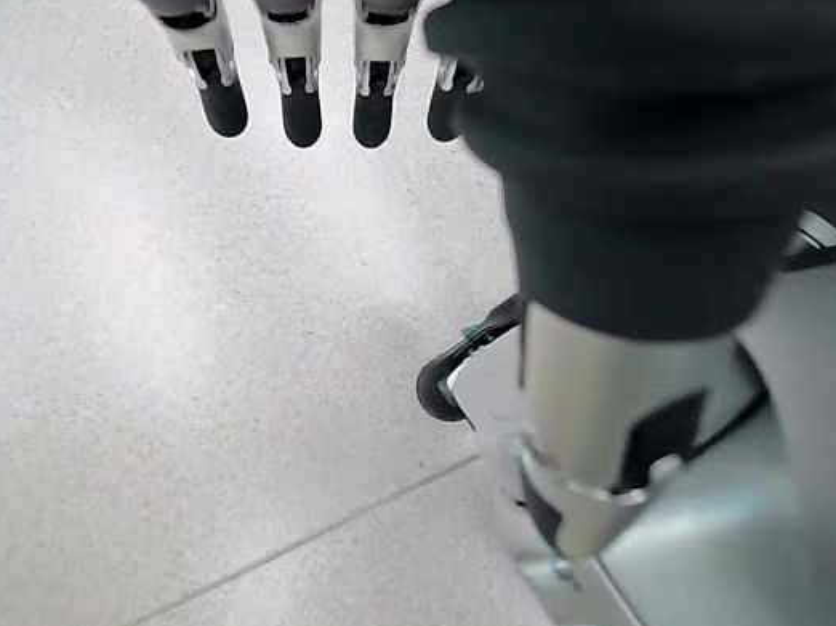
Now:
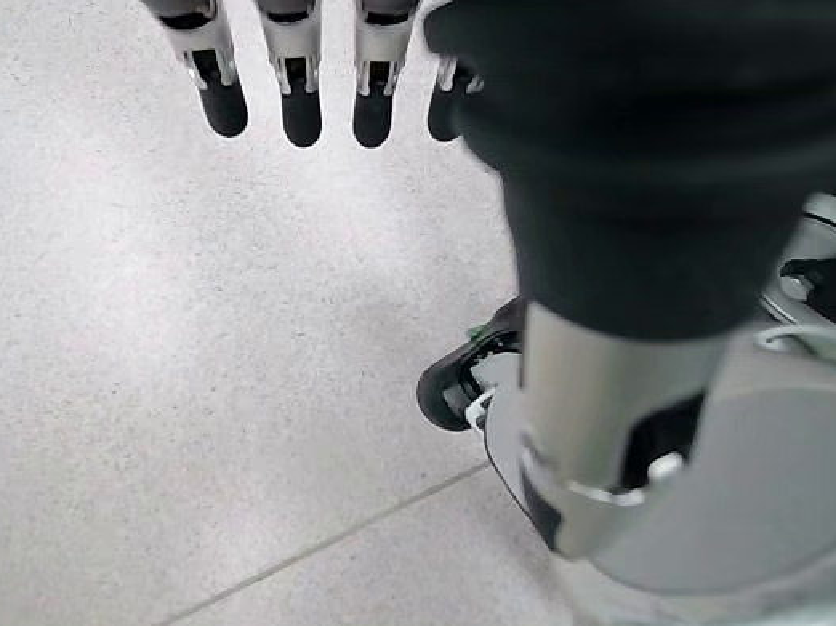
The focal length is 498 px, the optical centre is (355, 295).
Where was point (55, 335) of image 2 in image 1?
[88, 333]
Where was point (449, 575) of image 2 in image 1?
[446, 560]
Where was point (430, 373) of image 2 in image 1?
[427, 368]
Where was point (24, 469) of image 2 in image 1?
[56, 455]
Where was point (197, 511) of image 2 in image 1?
[212, 496]
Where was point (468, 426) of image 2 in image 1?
[463, 416]
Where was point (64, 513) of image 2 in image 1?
[91, 496]
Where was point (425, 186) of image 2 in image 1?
[424, 198]
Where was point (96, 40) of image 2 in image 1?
[133, 73]
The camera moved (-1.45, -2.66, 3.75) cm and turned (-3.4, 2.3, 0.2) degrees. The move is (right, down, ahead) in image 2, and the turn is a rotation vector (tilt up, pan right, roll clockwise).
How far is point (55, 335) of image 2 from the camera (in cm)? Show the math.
In image 1: (88, 333)
Lens distortion: small
Corrected for the turn = (88, 333) rotated by (3.4, -2.3, -0.2) degrees = (63, 305)
Shift in y = 305 − 335 = -30 px
Pixels from centre = 305 − 295 = 10 px
Depth = (focal length × move down − pixels from centre × move ahead) / shift = (498 × (-2.66) − 10 × 3.75) / (-30) = (-1324.68 − 37.5) / (-30) = -1362.18 / (-30) = 45.4 cm
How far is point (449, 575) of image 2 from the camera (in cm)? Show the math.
In image 1: (446, 560)
Lens distortion: small
Corrected for the turn = (446, 560) rotated by (3.4, -2.3, -0.2) degrees = (424, 521)
Shift in y = 521 − 575 = -54 px
Pixels from centre = 521 − 295 = 226 px
Depth = (focal length × move down − pixels from centre × move ahead) / shift = (498 × (-2.66) − 226 × 3.75) / (-54) = (-1324.68 − 847.5) / (-54) = -2172.18 / (-54) = 40.2 cm
